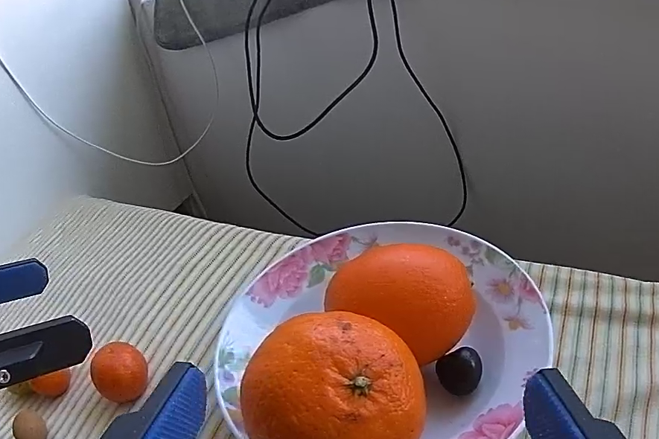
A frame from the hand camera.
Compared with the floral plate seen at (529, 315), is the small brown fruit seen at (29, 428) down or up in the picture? down
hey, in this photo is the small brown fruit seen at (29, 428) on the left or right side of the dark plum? left
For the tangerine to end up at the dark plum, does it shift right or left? right
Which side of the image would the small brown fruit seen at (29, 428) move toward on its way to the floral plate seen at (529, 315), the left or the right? right
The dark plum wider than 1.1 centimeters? yep
